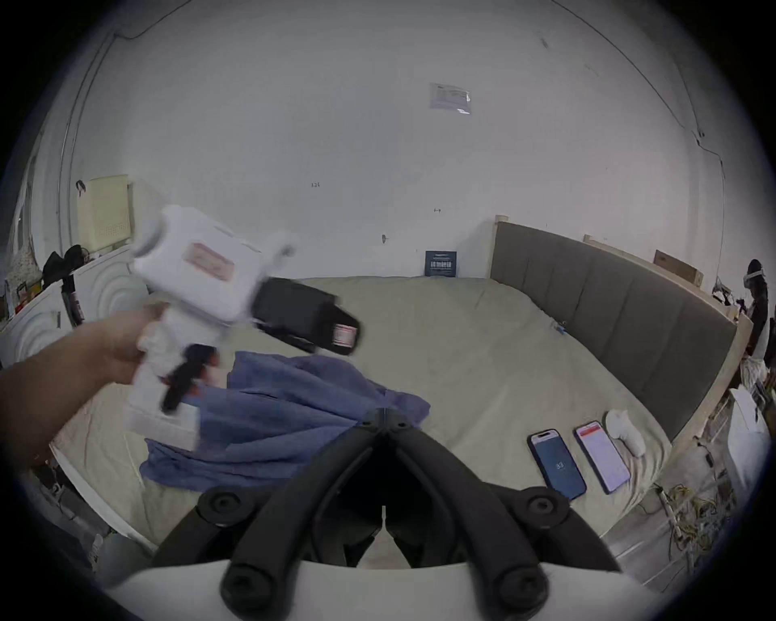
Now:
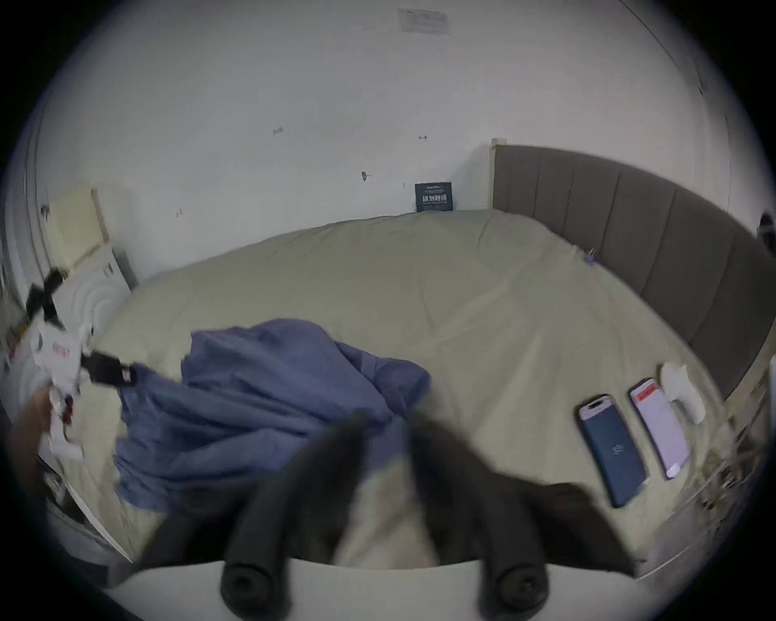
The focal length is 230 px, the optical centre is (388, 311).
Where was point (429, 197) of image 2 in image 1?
[437, 264]
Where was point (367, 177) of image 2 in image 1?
[386, 240]
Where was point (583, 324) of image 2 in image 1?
[544, 379]
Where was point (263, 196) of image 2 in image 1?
[294, 240]
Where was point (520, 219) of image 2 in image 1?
[511, 290]
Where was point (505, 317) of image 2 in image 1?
[485, 371]
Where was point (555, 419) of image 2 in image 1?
[513, 440]
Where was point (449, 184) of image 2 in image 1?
[454, 254]
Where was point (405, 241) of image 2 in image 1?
[415, 304]
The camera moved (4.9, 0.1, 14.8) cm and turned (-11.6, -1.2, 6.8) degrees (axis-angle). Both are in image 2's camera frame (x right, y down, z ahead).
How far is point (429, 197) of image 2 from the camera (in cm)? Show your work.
Same point in image 1: (437, 264)
Lens distortion: too large to triangulate
Estimated depth ~ 97.3 cm
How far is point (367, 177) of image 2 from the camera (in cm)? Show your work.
Same point in image 1: (386, 240)
Lens distortion: too large to triangulate
Estimated depth ~ 89.0 cm
